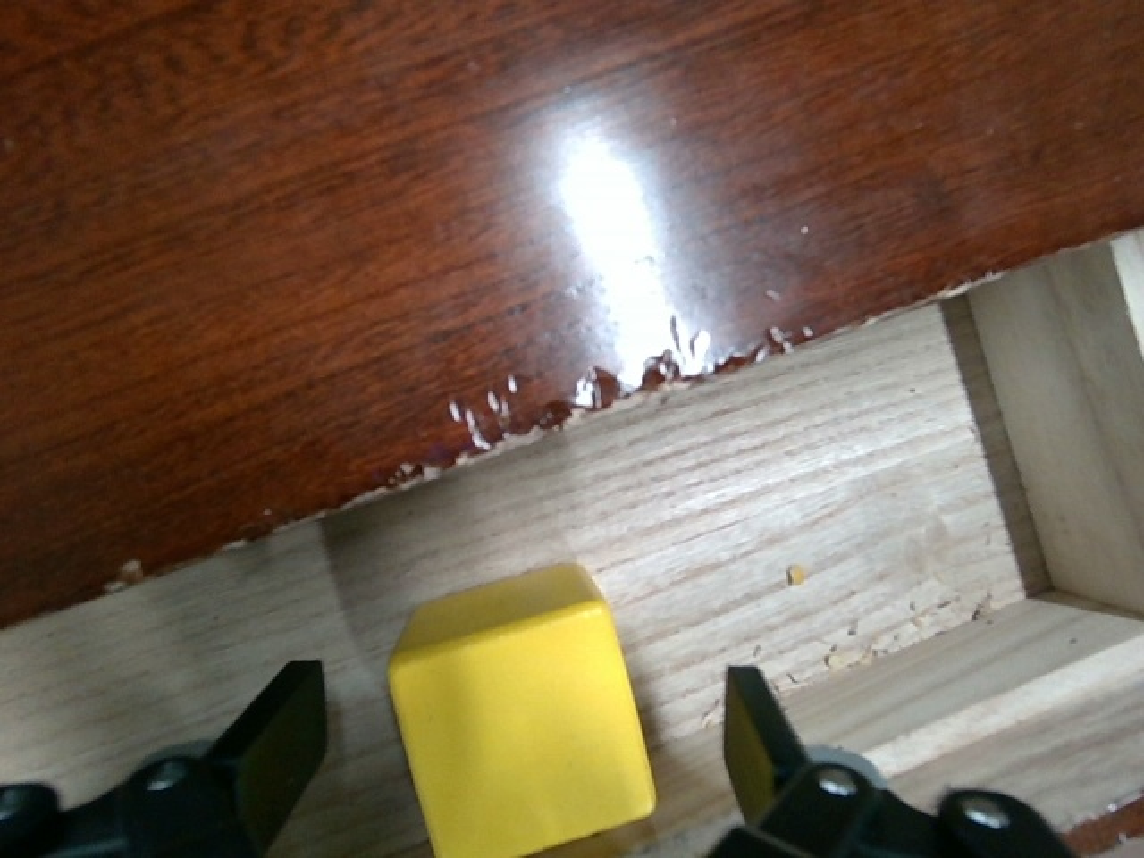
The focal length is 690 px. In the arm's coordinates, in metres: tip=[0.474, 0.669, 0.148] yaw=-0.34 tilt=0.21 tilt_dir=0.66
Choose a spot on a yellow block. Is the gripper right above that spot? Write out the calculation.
Yellow block: at (510, 689)
Where the gripper would land: (530, 683)
Error right in the picture ≈ -0.006 m
Error up in the picture ≈ 0.004 m
Picture right, in the arm's axes = (cos(yaw), sin(yaw)) = (cos(-0.34), sin(-0.34)) = (0.943, -0.333)
Picture up, in the arm's axes = (-sin(yaw), cos(yaw)) = (0.333, 0.943)
Move = error right × picture right + error up × picture up = -0.006 × (0.943, -0.333) + 0.004 × (0.333, 0.943) = (-0.004, 0.006) m
Target = tip + move = (0.474, 0.669) + (-0.004, 0.006) = (0.470, 0.675) m
Length of the move = √((-0.004)² + 0.006²) = 0.007 m
Lined up (within 0.02 m)? 0.007 < 0.02, so yes
